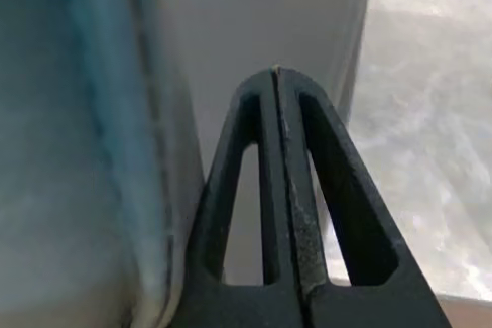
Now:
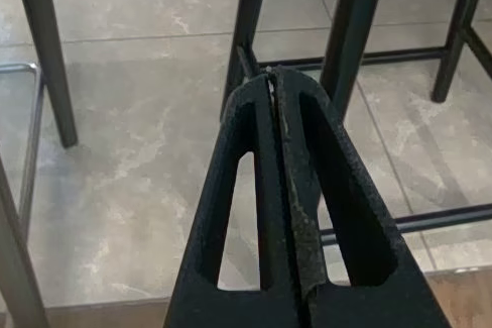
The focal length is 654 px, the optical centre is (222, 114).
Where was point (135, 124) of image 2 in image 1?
[399, 86]
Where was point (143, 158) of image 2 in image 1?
[406, 127]
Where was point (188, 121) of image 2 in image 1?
[458, 93]
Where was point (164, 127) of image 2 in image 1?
[432, 95]
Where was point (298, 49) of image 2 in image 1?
out of view
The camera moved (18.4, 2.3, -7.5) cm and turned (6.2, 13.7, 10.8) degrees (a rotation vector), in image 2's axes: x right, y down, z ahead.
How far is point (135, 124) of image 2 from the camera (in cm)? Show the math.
Match in image 1: (399, 86)
Lens distortion: small
Without the rotation = (399, 86) rotated by (-6.2, -13.7, -10.8) degrees = (238, 139)
Shift in x = 238 - 135 = 103 px
Pixels from centre = 238 - 222 = 16 px
Depth = (focal length × move right - pixels from centre × move ahead) / shift = (654 × 18.4 - 16 × (-7.5)) / 103 = (12033.6 - (-120)) / 103 = 12153.6 / 103 = 118.0 cm
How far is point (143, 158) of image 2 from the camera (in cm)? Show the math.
Match in image 1: (406, 127)
Lens distortion: small
Without the rotation = (406, 127) rotated by (-6.2, -13.7, -10.8) degrees = (252, 177)
Shift in x = 252 - 143 = 109 px
Pixels from centre = 252 - 222 = 30 px
Depth = (focal length × move right - pixels from centre × move ahead) / shift = (654 × 18.4 - 30 × (-7.5)) / 109 = (12033.6 - (-225)) / 109 = 12258.6 / 109 = 112.5 cm
